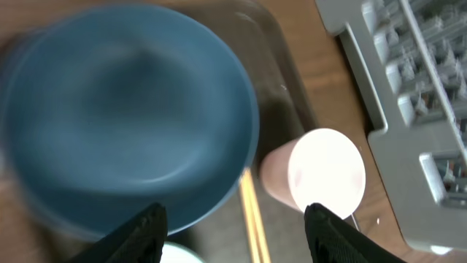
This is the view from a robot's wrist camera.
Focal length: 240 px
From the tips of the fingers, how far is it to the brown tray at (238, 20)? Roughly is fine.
265 mm
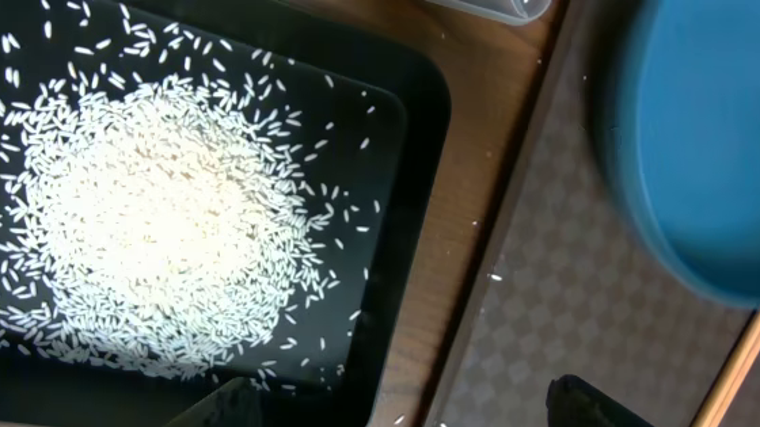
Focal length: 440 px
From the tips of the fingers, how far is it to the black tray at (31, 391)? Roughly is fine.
194 mm
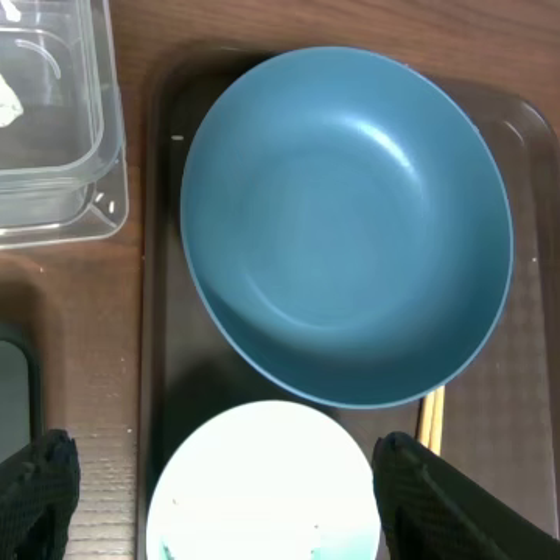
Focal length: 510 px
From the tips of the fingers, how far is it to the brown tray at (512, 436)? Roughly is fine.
324 mm
